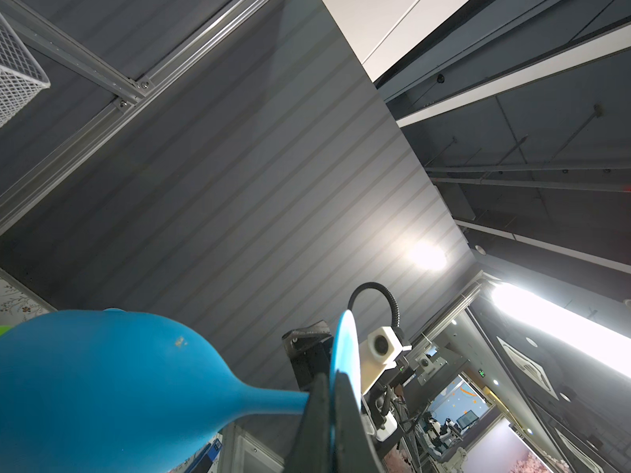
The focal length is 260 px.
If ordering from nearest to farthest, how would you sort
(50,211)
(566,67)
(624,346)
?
(624,346)
(50,211)
(566,67)

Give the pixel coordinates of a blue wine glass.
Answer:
(73, 377)

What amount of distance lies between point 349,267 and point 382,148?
0.34 metres

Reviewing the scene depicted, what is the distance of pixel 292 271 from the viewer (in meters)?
0.78

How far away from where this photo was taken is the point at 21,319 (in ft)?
1.86

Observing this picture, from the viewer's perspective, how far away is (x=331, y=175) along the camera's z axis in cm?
74.3

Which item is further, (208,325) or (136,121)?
(208,325)

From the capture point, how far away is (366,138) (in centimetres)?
73.8

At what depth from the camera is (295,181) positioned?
2.390ft

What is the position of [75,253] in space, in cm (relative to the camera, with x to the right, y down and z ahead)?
(-57.9, 3.8, 67.3)

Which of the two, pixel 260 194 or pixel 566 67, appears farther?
pixel 566 67

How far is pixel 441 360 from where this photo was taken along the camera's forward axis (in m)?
0.90

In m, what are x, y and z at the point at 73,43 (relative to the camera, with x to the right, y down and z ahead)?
(-0.353, -0.264, 0.409)

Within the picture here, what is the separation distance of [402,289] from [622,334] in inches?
19.72

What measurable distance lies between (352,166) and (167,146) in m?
0.47

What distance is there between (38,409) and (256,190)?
2.126ft

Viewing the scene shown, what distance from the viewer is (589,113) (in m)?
2.02

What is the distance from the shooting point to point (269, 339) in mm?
806
